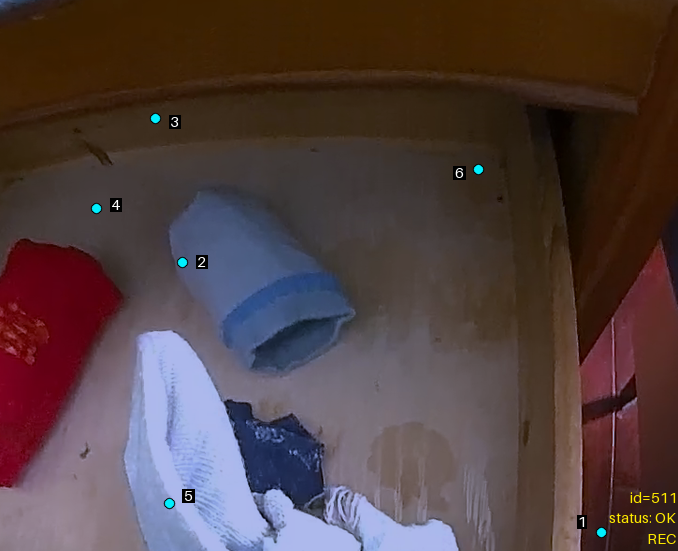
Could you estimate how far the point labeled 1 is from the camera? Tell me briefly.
About 43.6 cm.

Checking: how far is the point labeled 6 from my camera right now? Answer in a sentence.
I'd say 32.4 cm.

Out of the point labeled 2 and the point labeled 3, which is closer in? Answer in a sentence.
Pretty sure it's the point labeled 2.

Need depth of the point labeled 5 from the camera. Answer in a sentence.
The depth is 8.2 cm.

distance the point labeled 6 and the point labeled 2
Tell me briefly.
Looks like 17.2 cm.

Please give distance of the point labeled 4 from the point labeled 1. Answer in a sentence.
I'd say 47.9 cm.

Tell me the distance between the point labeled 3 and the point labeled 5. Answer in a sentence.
They're about 29.7 cm apart.

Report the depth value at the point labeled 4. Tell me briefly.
34.1 cm from the camera.

